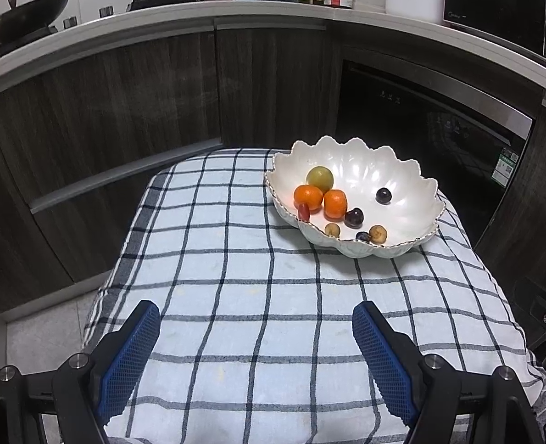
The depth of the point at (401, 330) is 29.5 cm.
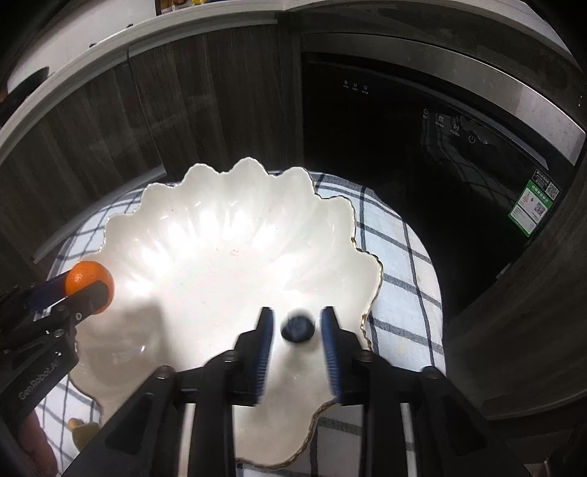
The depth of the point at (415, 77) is 22.5 cm.
